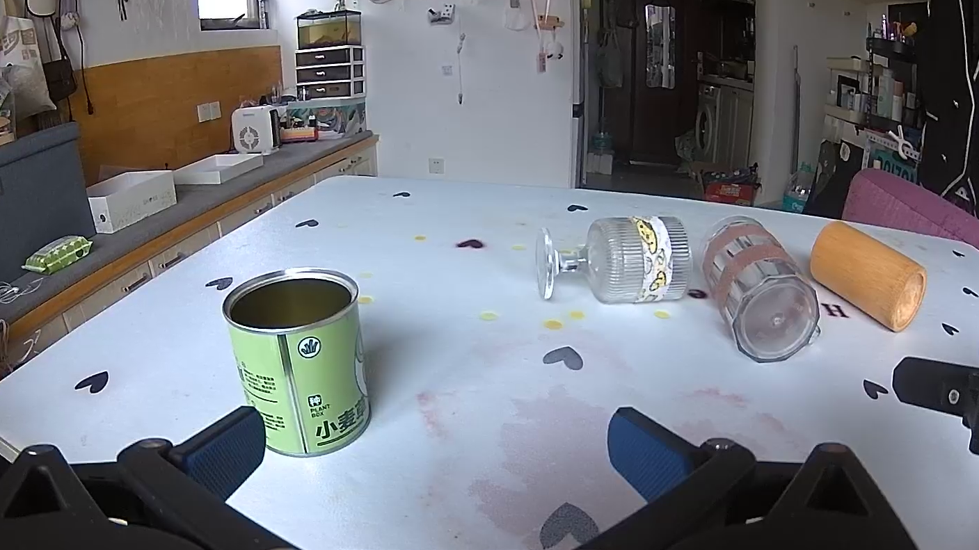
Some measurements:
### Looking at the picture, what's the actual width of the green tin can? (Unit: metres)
approximately 0.067 m

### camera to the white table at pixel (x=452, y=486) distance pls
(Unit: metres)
approximately 0.248 m

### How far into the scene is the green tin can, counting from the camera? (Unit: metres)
approximately 0.241 m

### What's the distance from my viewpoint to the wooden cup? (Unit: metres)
approximately 0.349 m

